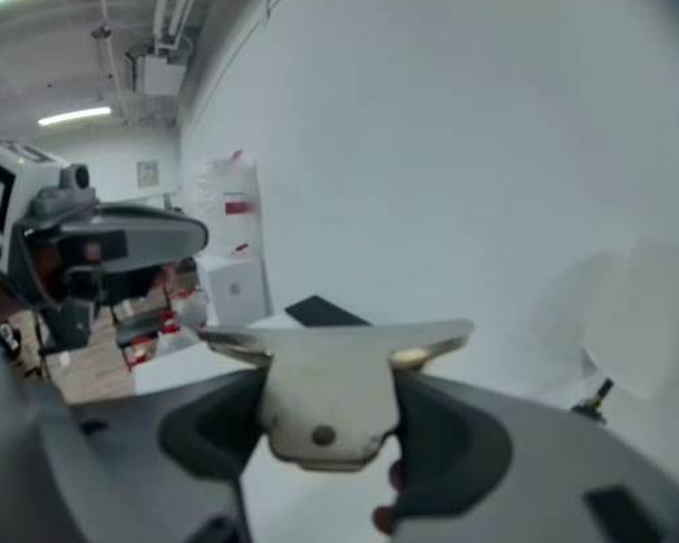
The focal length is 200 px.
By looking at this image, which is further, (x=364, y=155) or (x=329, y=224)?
(x=329, y=224)

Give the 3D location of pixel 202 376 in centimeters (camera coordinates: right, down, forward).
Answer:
(-31.3, 24.4, 37.6)

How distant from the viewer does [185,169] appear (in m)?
2.723

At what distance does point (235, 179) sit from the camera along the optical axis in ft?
2.733

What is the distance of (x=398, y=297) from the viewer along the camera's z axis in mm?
497

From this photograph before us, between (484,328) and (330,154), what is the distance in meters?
0.591

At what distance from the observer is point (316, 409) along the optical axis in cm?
7.1

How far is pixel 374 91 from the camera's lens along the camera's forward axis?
1.280 ft

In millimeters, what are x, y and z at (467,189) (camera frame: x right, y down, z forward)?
(242, -154, 330)

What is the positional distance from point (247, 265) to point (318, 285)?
1.491ft

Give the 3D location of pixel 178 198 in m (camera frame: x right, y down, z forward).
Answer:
(-3.652, -1.661, 3.650)

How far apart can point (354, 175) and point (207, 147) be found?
1.825 metres

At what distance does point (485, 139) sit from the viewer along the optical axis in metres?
0.279

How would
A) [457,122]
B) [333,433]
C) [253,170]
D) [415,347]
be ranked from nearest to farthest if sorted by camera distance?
[333,433], [415,347], [457,122], [253,170]

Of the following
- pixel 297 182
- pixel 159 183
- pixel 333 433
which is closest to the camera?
pixel 333 433

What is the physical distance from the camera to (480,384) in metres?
0.376

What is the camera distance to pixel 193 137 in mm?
1950

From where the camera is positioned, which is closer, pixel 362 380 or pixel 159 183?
pixel 362 380

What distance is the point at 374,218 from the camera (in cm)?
49.2

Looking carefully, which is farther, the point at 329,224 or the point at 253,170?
the point at 253,170

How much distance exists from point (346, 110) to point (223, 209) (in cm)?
67.9

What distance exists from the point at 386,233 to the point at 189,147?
336.9 cm

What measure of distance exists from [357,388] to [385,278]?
45.0 cm
